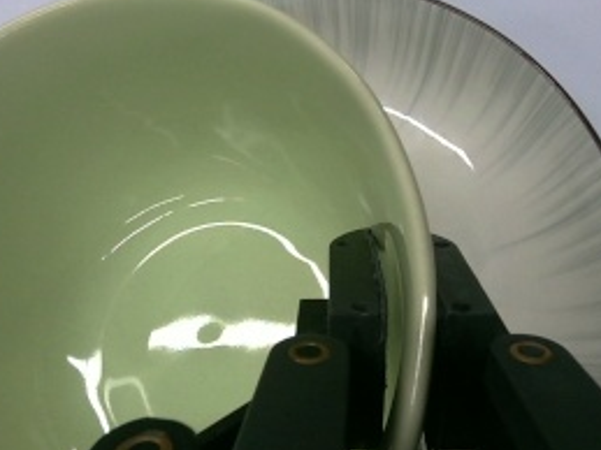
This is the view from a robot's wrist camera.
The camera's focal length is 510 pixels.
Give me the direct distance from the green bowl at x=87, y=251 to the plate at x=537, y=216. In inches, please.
About 4.2 in.

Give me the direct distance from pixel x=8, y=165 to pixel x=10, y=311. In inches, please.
About 1.2 in.

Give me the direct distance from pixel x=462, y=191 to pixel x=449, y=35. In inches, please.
About 1.5 in.

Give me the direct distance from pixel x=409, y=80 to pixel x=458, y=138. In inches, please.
About 0.8 in.

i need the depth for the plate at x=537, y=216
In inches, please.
Looks like 4.4 in.

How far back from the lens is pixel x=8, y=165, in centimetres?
The camera is 10.8 cm from pixel x=8, y=165.

